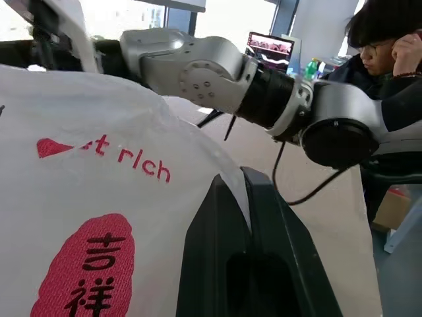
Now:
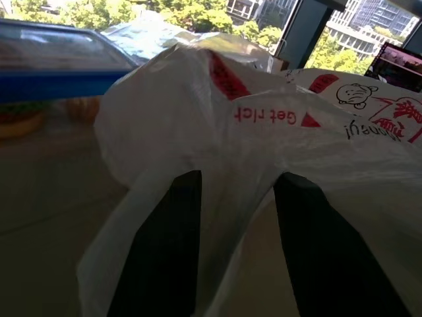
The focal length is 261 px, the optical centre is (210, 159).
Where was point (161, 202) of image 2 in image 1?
on the gripper
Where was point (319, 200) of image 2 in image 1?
on the gripper
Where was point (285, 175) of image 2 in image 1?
on the gripper
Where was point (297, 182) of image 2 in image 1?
on the gripper
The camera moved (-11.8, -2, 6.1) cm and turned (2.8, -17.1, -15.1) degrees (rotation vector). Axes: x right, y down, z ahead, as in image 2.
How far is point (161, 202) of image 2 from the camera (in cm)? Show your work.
Match in image 1: it moves with the camera, so can't triangulate
Estimated depth ~ 7.7 cm
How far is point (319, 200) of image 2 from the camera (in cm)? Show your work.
Match in image 1: it moves with the camera, so can't triangulate
Estimated depth ~ 7.5 cm
